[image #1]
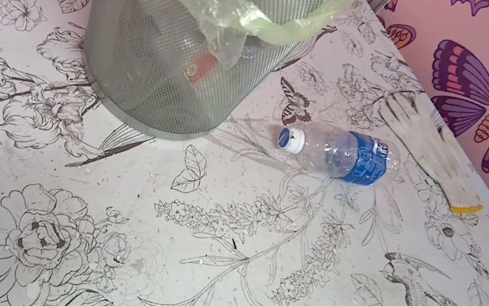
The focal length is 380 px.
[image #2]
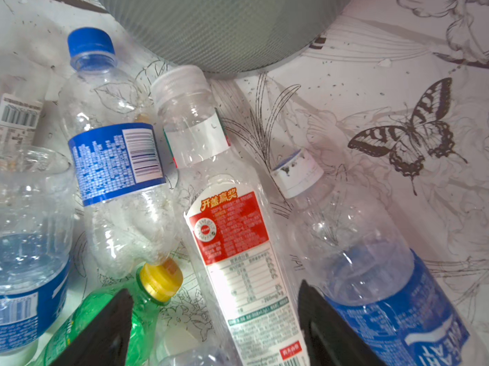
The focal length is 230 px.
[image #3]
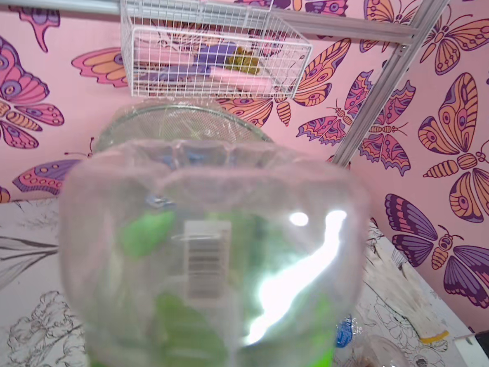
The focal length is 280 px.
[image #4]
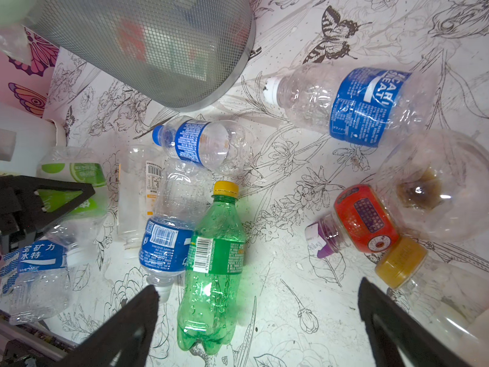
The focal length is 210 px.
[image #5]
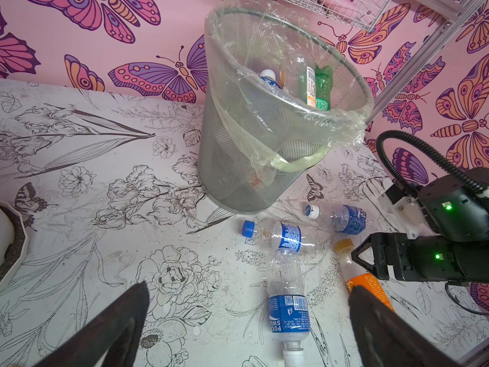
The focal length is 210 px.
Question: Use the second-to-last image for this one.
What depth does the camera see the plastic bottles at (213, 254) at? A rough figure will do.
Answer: 8 inches

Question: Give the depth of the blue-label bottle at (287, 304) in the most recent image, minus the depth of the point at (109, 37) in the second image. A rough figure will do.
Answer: 7 inches

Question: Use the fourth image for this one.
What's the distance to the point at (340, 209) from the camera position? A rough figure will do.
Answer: 7 inches

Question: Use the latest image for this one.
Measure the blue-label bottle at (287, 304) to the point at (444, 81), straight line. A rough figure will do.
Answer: 31 inches

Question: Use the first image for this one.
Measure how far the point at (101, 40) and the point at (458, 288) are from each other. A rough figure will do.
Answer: 22 inches

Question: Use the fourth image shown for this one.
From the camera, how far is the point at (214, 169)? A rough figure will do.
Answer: 10 inches

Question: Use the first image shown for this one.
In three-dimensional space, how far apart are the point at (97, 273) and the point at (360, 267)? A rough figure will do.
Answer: 13 inches

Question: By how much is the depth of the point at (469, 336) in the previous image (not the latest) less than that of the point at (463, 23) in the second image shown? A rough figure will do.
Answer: 2 inches

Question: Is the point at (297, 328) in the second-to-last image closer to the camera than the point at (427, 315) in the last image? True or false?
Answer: True

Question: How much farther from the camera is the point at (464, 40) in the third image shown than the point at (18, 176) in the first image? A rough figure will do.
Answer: 13 inches

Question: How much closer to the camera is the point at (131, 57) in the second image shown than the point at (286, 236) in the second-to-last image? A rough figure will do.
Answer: 2 inches

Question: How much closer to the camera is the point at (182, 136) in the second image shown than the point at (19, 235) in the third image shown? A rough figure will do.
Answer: 13 inches

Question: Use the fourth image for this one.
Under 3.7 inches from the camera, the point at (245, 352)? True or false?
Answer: False

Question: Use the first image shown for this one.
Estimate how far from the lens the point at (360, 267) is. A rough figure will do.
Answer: 20 inches

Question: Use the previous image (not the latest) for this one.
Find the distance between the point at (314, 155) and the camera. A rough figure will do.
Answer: 9 inches

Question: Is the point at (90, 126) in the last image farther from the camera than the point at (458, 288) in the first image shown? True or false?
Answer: False

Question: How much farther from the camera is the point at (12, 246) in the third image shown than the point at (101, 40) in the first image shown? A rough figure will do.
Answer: 4 inches

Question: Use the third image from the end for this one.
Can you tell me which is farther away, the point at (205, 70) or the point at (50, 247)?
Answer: The point at (50, 247)

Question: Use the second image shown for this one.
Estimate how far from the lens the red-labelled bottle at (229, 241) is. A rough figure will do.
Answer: 5 inches

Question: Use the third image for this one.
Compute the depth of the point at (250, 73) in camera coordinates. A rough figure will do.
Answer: 17 inches

